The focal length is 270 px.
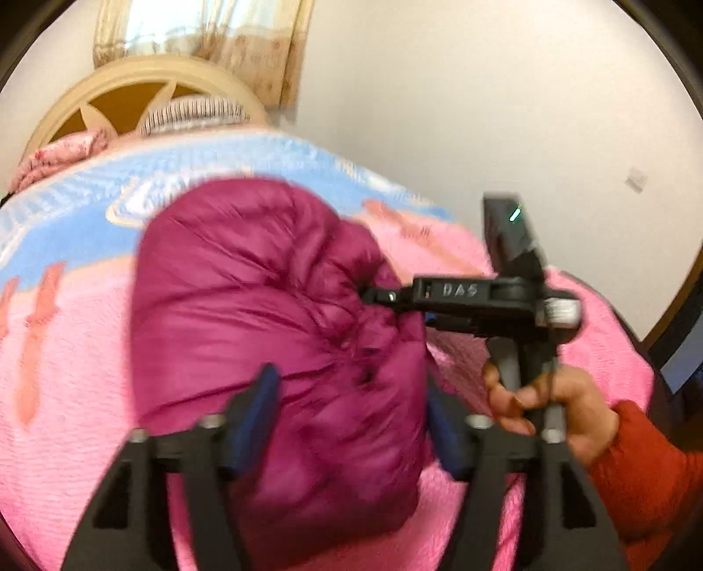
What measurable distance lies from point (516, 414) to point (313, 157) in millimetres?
848

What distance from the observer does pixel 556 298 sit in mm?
134

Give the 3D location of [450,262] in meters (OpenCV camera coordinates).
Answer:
(0.182, -0.070, 0.435)

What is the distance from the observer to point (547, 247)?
3.373 ft

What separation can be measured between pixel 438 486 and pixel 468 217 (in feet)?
4.785

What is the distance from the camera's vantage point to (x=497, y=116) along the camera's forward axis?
0.958 meters

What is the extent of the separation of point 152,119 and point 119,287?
132.3 cm

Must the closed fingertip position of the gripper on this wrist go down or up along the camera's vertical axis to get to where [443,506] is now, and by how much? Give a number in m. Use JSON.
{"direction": "down", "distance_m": 0.126}

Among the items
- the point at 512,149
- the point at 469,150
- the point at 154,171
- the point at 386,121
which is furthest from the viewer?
the point at 386,121

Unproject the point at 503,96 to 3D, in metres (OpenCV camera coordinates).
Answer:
(0.797, -1.039, 0.879)

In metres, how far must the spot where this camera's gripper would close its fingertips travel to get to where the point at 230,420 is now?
0.064

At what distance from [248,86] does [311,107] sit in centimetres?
52.7

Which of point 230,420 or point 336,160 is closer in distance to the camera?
point 230,420

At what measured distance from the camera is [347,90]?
158.9 centimetres

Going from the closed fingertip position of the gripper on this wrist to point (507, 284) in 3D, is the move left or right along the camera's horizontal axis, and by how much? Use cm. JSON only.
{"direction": "right", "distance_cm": 9.5}

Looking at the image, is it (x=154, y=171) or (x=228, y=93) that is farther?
(x=228, y=93)

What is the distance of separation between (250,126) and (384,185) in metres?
0.925

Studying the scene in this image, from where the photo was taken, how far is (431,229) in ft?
1.744

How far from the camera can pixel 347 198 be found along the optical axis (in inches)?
21.58

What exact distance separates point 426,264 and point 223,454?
0.397 meters

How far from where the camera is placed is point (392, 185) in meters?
0.695

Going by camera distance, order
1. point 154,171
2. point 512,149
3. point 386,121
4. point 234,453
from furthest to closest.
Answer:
point 386,121, point 512,149, point 154,171, point 234,453

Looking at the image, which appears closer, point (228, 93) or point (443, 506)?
point (443, 506)

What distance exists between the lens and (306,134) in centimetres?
175.0

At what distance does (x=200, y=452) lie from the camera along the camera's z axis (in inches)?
2.41

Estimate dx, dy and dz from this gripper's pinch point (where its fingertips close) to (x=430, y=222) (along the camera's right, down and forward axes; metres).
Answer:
(0.193, -0.217, 0.434)

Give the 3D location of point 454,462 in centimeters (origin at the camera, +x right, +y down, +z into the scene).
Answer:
(3.4, 4.9, 6.9)
